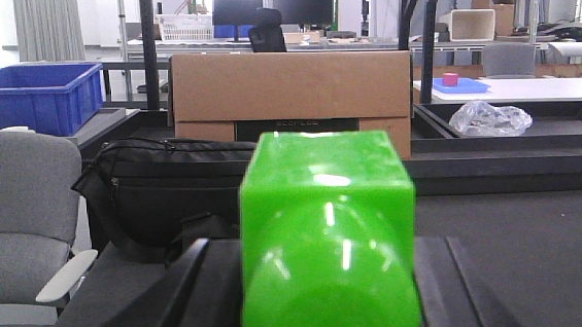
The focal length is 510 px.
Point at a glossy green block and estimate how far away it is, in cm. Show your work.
Location: (328, 244)
Endpoints: (242, 265), (413, 263)
Apparent size = √((413 − 242)² + (265 − 263)²) = 171 px
Actual size ≈ 2.8 cm
Distance = focal length × actual size / apparent size = 510 × 2.8 / 171 = 8.4 cm
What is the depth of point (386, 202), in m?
0.087
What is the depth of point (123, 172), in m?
0.785
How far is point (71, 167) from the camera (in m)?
1.124
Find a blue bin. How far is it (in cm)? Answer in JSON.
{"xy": [46, 93], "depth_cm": 138.8}
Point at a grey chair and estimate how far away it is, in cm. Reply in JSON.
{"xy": [36, 213], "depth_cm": 113.2}
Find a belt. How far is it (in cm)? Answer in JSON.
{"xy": [577, 254], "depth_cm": 77.8}
